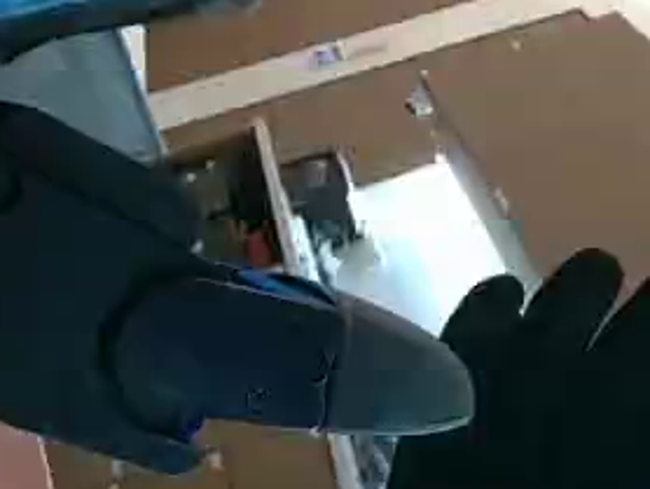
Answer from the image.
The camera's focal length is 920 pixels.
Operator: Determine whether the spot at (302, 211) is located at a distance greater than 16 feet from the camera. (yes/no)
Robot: no
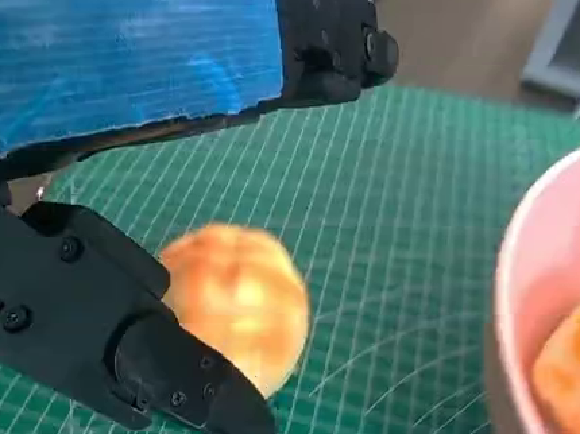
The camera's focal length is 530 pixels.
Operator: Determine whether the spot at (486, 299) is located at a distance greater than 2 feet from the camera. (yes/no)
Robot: no
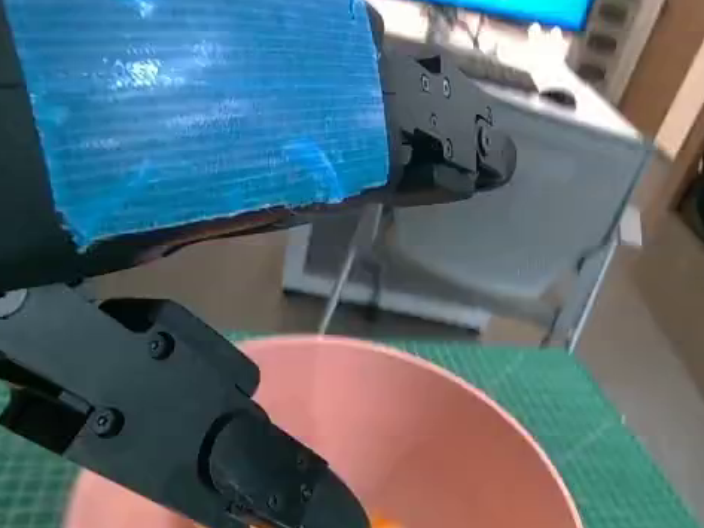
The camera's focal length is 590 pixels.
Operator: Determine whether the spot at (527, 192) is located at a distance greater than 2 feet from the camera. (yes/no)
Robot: yes
